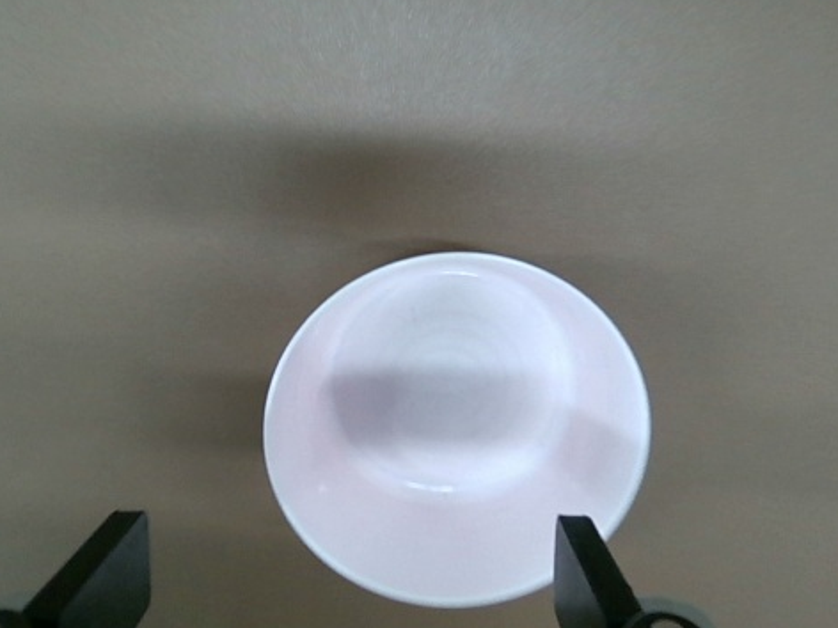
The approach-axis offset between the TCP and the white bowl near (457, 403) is 11 cm.
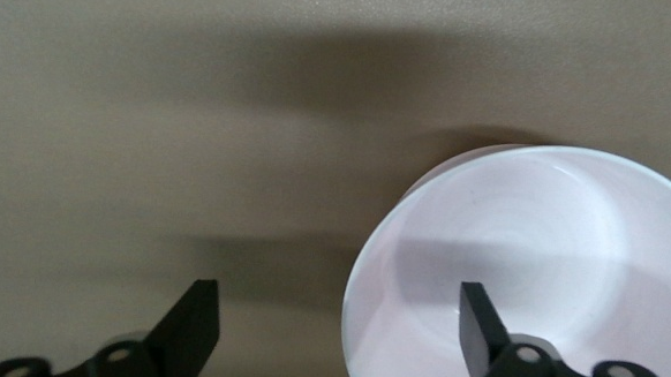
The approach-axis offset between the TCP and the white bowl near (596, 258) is 2 cm.
